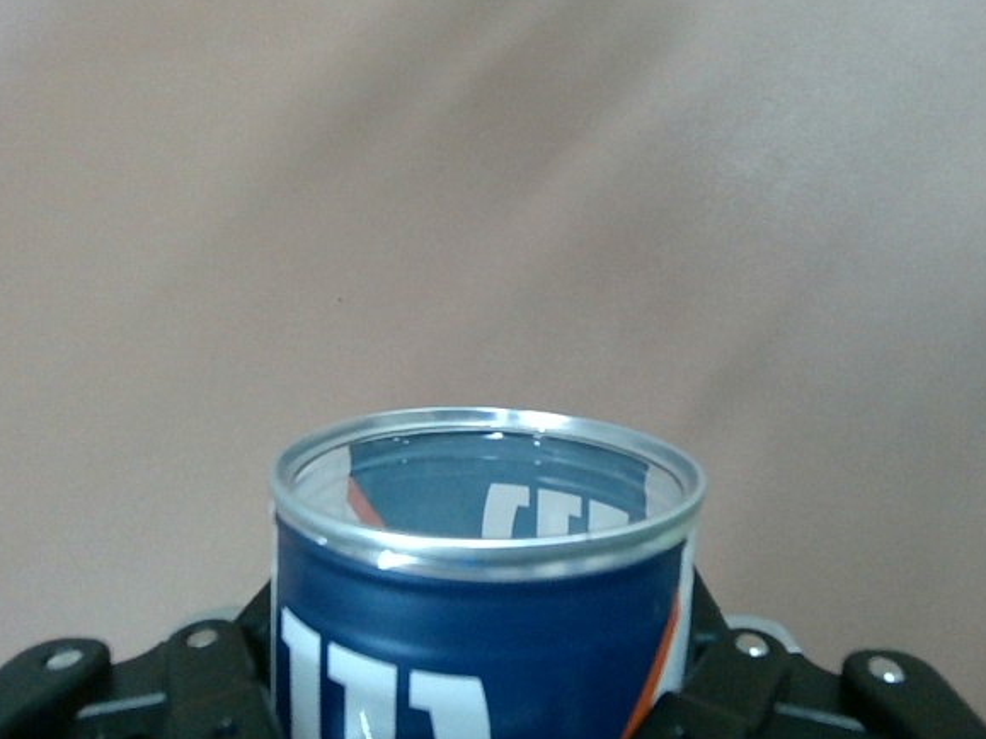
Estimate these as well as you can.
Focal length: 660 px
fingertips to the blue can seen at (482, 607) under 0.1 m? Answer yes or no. yes
